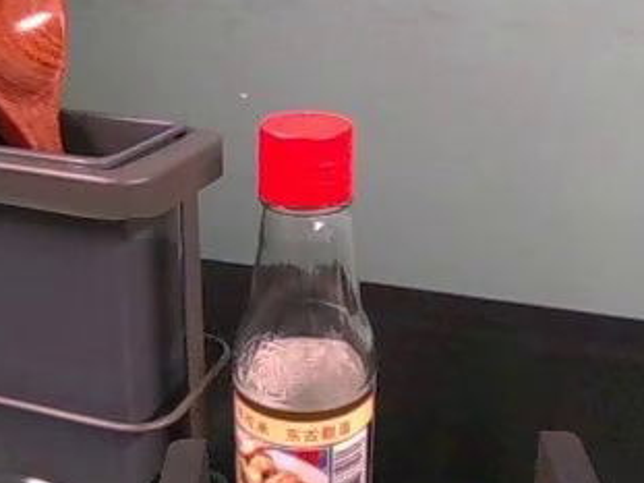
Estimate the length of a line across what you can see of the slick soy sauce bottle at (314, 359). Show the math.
True span ≈ 4.3 cm
Endpoints: (237, 359), (375, 359)
Apparent span = 375 − 237 = 138 px
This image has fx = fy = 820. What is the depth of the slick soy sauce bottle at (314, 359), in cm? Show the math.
Depth = focal length × true span / apparent span = 820 × 4.3 / 138 = 25.6 cm
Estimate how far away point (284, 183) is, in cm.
23.5
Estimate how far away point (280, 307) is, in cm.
24.5
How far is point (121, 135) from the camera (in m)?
0.275
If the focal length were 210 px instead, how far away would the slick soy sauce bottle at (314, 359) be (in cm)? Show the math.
Depth = focal length × true span / apparent span = 210 × 4.3 / 138 = 6.5 cm
